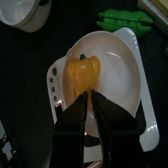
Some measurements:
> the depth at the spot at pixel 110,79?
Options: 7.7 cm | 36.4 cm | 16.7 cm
16.7 cm
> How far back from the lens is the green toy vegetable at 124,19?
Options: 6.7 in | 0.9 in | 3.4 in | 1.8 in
6.7 in
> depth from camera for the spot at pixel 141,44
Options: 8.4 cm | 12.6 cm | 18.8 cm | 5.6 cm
18.8 cm
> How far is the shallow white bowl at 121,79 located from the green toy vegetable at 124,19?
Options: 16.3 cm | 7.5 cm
7.5 cm
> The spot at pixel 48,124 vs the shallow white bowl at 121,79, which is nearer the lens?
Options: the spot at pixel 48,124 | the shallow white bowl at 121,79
the shallow white bowl at 121,79
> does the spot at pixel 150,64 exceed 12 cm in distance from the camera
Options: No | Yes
Yes
